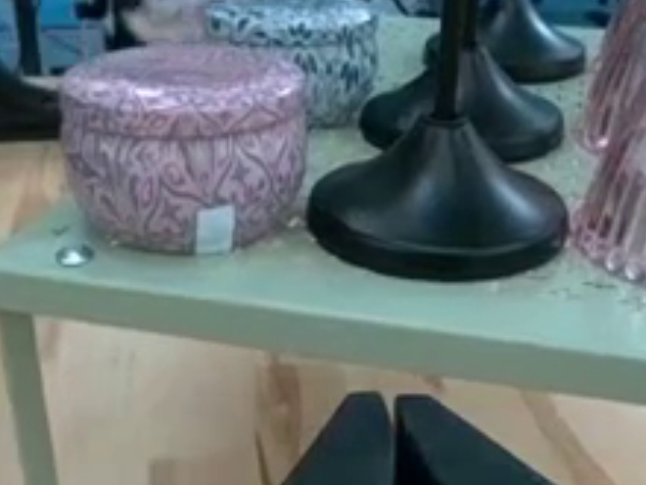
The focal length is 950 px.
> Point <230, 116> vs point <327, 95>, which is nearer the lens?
Point <230, 116>.
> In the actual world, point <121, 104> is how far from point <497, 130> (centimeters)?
11.7 cm.
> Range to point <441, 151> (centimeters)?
23.8 cm.
